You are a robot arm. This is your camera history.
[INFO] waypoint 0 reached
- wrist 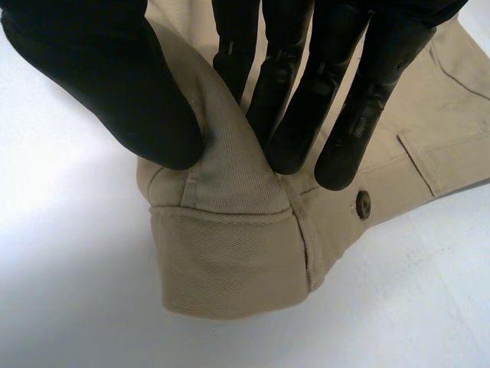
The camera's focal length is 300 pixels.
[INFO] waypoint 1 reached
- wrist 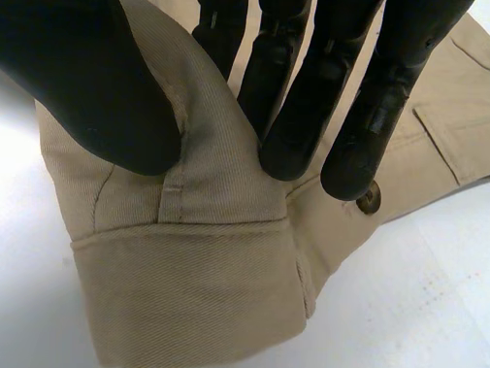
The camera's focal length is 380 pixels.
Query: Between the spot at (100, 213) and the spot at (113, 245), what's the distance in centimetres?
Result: ~1.1 centimetres.
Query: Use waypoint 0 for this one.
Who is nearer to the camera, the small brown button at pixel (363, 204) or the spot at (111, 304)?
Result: The spot at (111, 304).
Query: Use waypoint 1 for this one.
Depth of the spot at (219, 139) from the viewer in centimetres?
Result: ~11.6 centimetres.
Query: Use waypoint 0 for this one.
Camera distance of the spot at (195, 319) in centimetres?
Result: ~14.9 centimetres.
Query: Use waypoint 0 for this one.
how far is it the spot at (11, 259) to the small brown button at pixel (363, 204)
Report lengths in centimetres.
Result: ~20.0 centimetres.
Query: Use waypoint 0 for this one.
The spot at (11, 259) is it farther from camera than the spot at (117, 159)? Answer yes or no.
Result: No.
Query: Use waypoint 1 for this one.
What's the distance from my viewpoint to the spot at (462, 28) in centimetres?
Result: ~36.3 centimetres.
